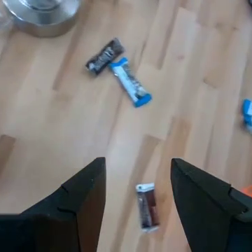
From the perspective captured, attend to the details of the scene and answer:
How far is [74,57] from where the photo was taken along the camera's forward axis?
395 millimetres

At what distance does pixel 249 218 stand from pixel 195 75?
43.2 centimetres

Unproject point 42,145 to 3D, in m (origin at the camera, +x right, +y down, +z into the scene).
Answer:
(-0.134, 0.032, 0.357)

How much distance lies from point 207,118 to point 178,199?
37.9cm

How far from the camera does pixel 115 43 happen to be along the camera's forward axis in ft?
1.331

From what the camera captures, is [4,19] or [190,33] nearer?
[4,19]

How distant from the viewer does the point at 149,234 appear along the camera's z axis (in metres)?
0.380

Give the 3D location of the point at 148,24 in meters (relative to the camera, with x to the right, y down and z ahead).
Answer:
(0.044, -0.200, 0.447)

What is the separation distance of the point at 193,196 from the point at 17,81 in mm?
359

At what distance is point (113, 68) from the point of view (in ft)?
1.316

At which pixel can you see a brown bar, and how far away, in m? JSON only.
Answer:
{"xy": [147, 206], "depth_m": 0.374}

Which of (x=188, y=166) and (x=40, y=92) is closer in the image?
(x=188, y=166)

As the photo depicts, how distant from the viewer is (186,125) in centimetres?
43.2

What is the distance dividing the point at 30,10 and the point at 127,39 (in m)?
0.173

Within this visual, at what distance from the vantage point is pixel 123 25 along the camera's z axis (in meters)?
0.432

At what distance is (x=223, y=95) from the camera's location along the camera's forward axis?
0.467 metres

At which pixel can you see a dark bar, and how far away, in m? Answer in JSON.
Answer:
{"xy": [104, 57], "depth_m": 0.396}

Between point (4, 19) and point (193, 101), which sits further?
point (193, 101)

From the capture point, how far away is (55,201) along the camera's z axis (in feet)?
0.209
